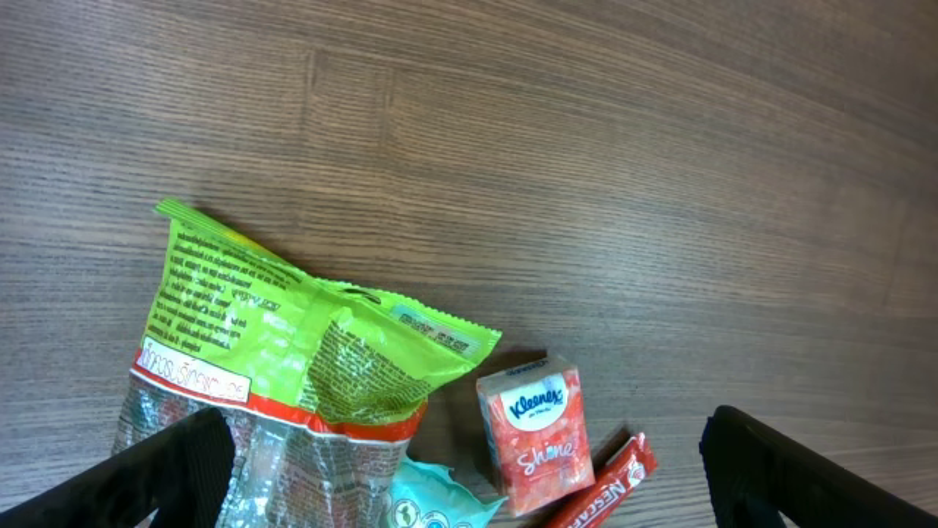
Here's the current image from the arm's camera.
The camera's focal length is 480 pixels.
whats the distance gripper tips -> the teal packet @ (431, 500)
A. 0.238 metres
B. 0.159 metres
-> B
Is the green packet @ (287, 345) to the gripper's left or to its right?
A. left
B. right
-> A
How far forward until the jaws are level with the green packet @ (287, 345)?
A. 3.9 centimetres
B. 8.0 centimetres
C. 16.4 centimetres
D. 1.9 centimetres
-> B
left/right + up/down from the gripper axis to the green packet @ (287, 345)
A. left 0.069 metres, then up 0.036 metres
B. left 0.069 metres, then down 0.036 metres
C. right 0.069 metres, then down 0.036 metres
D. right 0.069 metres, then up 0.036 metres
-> B
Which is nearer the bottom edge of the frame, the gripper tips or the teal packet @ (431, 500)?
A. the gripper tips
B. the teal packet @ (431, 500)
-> B
